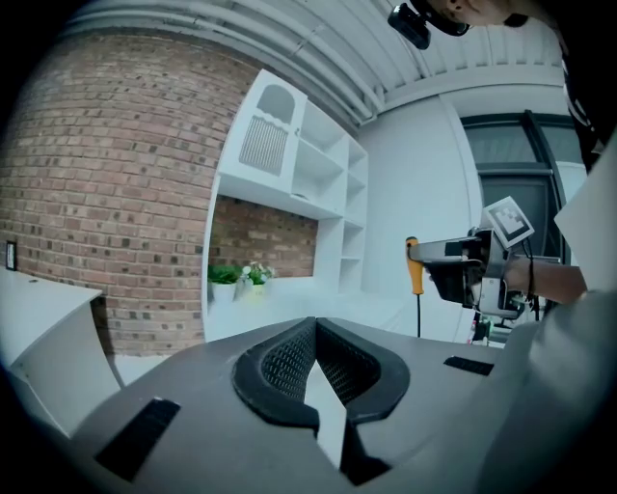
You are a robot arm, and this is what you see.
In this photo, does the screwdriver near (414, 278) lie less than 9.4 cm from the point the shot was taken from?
no
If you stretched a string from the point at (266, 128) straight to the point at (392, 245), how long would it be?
It's about 120.2 cm.
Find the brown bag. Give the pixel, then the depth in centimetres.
I don't see a brown bag.
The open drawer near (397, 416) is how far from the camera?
The camera can't see the open drawer from here.
